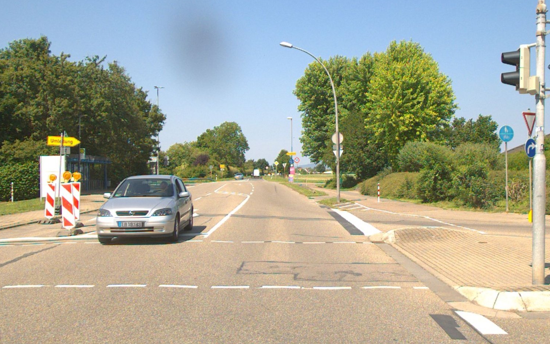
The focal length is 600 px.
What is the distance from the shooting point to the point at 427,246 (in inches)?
477

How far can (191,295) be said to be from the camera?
7.41 metres

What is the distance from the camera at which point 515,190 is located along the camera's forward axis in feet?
84.8

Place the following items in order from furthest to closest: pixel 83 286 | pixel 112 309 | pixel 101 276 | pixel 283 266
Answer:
pixel 283 266 → pixel 101 276 → pixel 83 286 → pixel 112 309

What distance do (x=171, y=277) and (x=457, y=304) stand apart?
3999 mm

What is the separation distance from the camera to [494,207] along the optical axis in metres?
22.7

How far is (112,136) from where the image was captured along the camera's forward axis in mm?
55097

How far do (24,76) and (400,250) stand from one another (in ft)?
117

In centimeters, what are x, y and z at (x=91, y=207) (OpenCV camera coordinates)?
(-846, 154, 2805)

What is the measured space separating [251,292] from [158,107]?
2514 inches

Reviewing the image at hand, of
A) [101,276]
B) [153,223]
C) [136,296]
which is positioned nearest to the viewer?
[136,296]

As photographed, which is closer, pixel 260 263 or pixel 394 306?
pixel 394 306

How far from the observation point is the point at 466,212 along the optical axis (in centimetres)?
2177

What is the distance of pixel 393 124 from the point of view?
2071 inches

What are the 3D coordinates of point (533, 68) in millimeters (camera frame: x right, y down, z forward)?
(3520, -1347, 7931)

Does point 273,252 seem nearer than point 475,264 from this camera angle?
No

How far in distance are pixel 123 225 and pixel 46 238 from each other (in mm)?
3262

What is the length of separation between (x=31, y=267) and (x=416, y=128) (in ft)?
152

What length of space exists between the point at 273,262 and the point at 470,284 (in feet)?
11.0

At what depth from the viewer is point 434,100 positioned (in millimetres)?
51865

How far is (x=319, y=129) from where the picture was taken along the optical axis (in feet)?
223

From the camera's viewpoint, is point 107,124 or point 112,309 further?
point 107,124

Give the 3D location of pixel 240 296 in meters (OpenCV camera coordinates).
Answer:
(-0.42, 1.46, 7.38)
